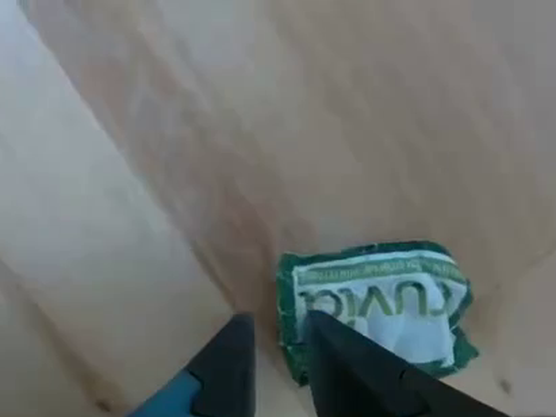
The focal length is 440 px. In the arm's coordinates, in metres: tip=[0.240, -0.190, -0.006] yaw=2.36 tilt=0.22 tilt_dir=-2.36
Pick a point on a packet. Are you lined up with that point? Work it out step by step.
Packet: at (375, 310)
Spot straight below the gripper: (277, 325)
Error right in the image ≈ 0.023 m
Error up in the image ≈ 0.004 m
Image right, in the arm's axes = (cos(yaw), sin(yaw)) = (cos(2.36), sin(2.36)) = (-0.710, 0.704)
Image up, in the arm's axes = (-sin(yaw), cos(yaw)) = (-0.704, -0.710)
Move = error right × image right + error up × image up = 0.023 × (-0.710, 0.704) + 0.004 × (-0.704, -0.710) = (-0.019, 0.013) m
New position = tip + move = (0.240, -0.190) + (-0.019, 0.013) = (0.221, -0.177) m
Distance to move = √((-0.019)² + 0.013²) = 0.023 m
Lined up (within 0.02 m)? 0.023 ≥ 0.02, so no
